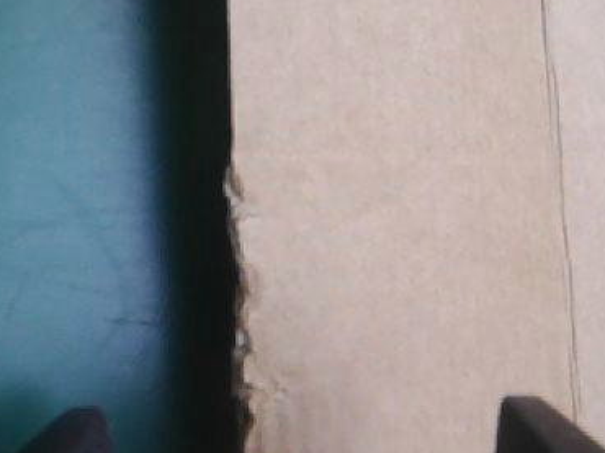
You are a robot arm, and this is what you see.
**Question:** Where in the image do you see the box, and how far from the camera (in cm)?
**Answer:** <434, 223>, 17.0 cm

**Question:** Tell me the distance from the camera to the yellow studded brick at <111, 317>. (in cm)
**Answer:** This photo doesn't show any yellow studded brick.

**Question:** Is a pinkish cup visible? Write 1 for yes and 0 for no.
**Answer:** 0

